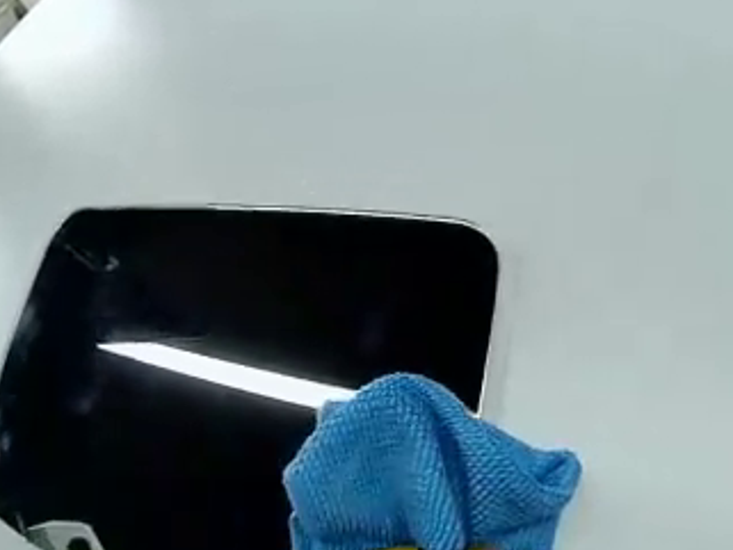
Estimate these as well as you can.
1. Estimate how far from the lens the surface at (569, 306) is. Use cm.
14.4
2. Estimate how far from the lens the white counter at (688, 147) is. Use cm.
16.5
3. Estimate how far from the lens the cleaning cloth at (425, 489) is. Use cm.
9.6
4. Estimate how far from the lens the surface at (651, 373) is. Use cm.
12.8
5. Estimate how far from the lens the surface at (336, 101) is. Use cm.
21.4
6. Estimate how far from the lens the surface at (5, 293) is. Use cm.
22.0
